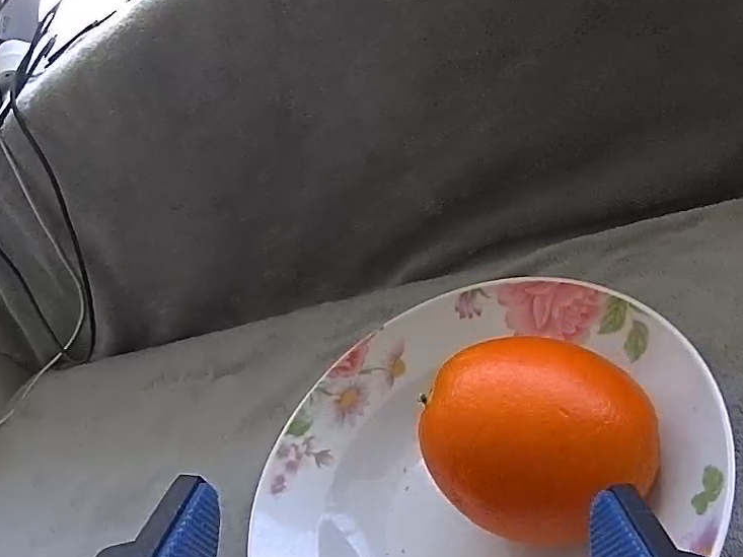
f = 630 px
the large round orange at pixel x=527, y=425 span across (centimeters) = 7.0
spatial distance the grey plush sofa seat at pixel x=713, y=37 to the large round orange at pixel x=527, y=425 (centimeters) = 19.2
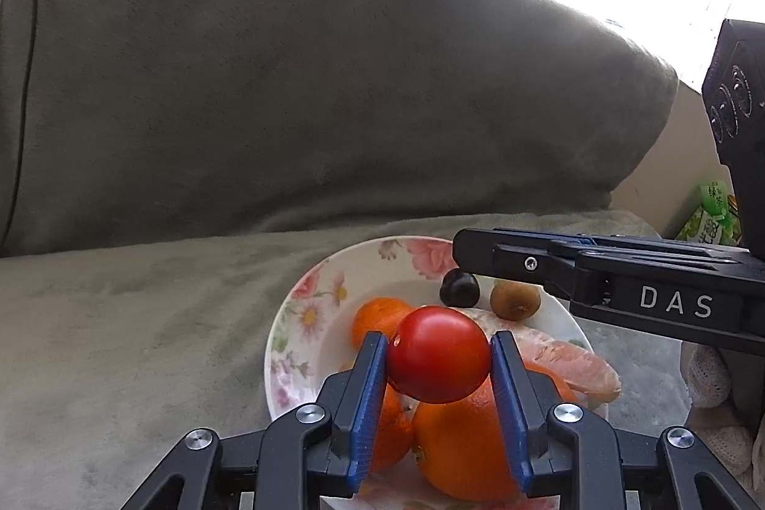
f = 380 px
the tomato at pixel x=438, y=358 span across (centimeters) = 3.1
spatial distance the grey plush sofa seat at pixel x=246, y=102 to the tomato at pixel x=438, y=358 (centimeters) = 18.7
